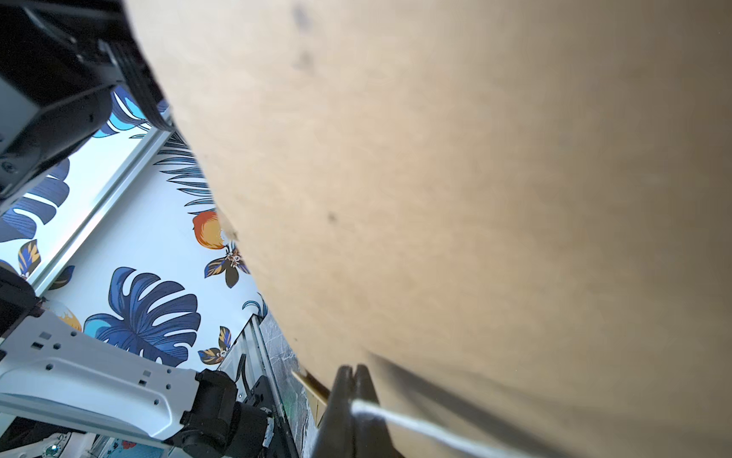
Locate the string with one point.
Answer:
(446, 439)

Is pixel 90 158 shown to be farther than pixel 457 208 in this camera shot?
Yes

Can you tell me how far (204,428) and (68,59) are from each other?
395 mm

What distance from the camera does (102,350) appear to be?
1.038 feet

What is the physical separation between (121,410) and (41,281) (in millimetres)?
341

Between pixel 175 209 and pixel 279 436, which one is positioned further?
pixel 175 209

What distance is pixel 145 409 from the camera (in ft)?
1.072

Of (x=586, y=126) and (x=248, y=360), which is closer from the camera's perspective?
(x=586, y=126)

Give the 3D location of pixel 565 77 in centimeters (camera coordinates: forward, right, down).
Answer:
(3.3, 2.3, -1.6)

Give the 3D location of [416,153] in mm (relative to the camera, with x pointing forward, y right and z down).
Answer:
(43, 7, -11)

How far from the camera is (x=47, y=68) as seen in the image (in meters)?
0.138

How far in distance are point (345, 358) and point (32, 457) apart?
1383mm

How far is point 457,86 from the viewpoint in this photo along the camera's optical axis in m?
0.036

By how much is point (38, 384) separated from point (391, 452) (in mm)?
405

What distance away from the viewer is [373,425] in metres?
0.068

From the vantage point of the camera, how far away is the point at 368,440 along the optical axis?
0.064 meters

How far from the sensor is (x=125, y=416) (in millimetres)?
322

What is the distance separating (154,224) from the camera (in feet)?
1.878
